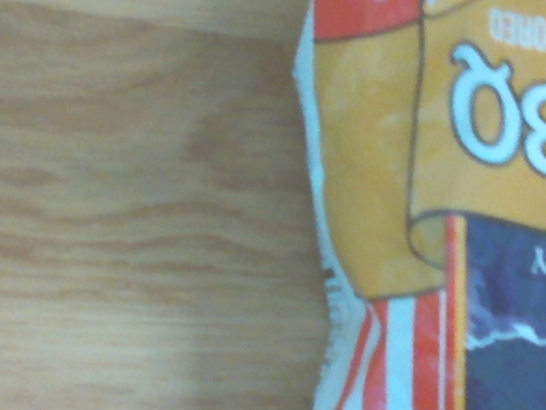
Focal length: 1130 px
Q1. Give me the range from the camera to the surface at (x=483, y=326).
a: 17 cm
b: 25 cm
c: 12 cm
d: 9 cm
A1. a

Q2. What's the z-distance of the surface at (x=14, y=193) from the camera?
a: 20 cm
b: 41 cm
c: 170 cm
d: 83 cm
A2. a

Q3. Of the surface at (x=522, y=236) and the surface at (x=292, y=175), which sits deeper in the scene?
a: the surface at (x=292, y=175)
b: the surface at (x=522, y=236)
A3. a

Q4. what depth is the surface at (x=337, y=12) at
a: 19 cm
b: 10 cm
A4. a

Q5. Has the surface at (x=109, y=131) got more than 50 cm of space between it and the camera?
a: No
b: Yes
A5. a

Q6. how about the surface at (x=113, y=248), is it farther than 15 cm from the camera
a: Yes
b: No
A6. a

